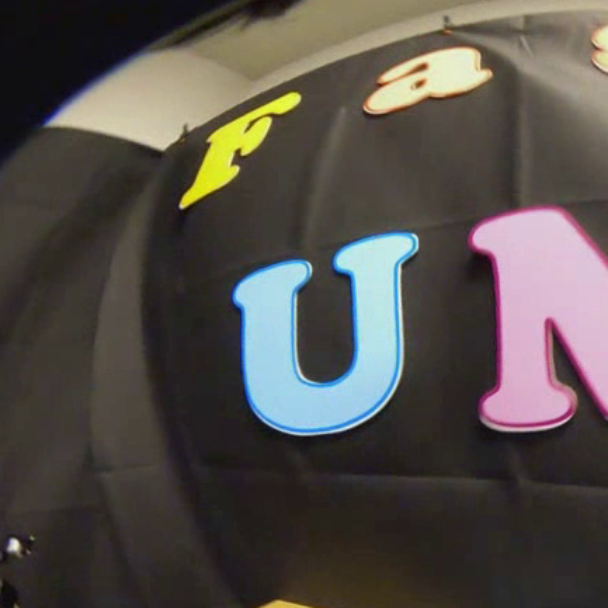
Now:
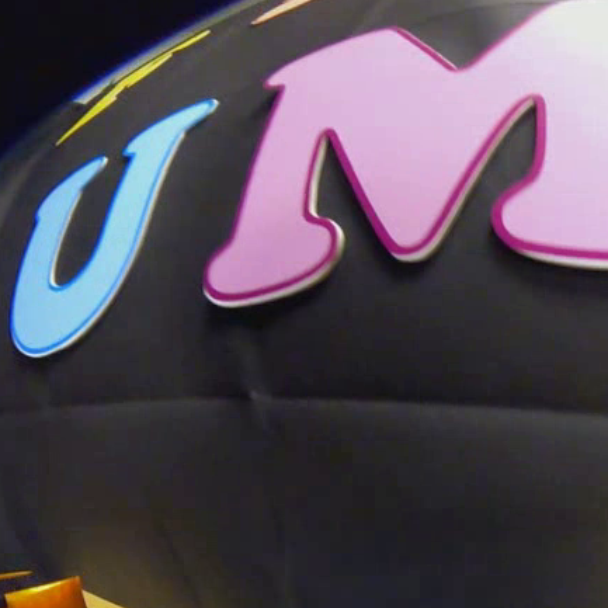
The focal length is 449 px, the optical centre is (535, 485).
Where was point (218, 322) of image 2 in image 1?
[489, 436]
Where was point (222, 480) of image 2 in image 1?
[488, 524]
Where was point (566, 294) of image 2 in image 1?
out of view
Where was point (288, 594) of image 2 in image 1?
[522, 589]
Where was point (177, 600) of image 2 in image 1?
[418, 601]
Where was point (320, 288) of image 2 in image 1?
[562, 427]
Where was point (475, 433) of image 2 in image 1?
out of view
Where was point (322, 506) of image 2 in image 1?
[558, 538]
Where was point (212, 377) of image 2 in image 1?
[487, 466]
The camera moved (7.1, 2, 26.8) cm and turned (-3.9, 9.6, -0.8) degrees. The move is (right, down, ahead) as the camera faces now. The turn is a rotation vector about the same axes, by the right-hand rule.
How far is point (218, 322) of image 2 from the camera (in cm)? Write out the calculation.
In image 1: (489, 436)
Lens distortion: too large to triangulate
Depth by eye ~ 21.7 cm
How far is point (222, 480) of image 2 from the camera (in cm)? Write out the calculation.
In image 1: (488, 524)
Lens distortion: too large to triangulate
Depth by eye ~ 25.8 cm
